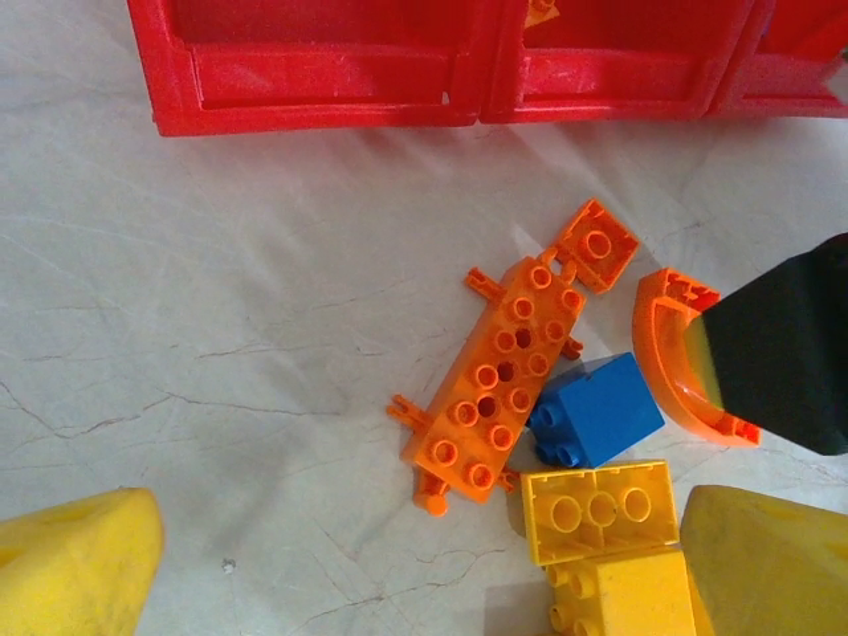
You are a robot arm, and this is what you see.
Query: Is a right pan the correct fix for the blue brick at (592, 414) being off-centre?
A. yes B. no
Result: A.
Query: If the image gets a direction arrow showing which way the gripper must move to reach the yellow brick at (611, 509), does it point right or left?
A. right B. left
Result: A.
